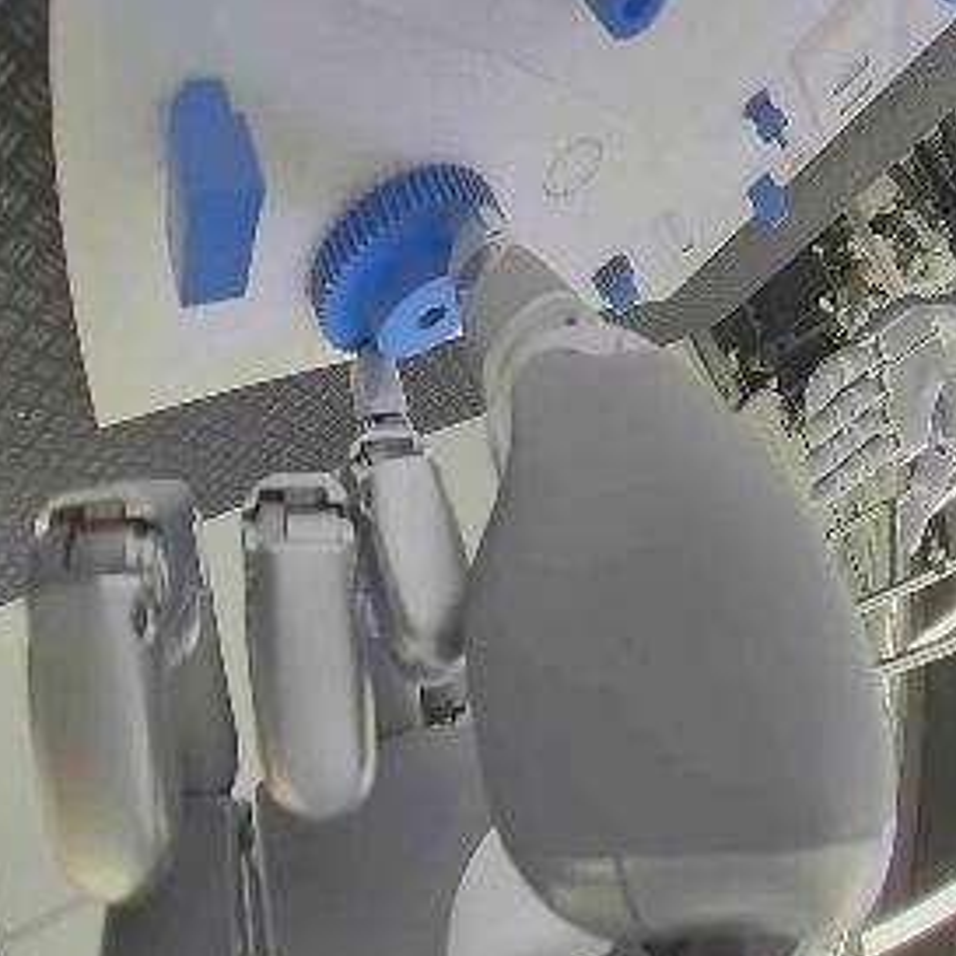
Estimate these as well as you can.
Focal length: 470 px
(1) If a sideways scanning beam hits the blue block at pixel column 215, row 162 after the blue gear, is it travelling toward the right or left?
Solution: Left
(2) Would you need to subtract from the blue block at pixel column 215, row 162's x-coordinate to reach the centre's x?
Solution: No
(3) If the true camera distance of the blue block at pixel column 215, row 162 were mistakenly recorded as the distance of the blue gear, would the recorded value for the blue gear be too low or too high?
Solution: Too low
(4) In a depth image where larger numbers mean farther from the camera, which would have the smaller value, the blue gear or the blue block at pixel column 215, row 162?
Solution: The blue block
